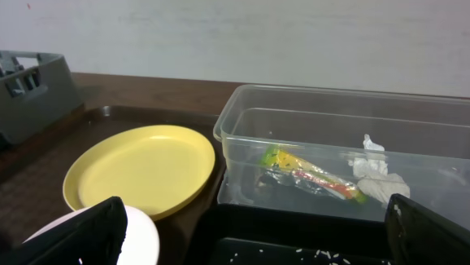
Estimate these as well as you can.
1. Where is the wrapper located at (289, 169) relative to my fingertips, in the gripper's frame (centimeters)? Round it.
The hand-frame displacement from the fingertips to the wrapper located at (289, 169) is 4 cm to the right, 9 cm down and 16 cm forward.
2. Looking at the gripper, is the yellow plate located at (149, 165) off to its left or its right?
left
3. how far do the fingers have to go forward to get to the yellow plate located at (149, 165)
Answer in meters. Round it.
I'd say 0.23 m.
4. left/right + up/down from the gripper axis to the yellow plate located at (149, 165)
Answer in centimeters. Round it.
Go 14 cm to the left and 13 cm down.
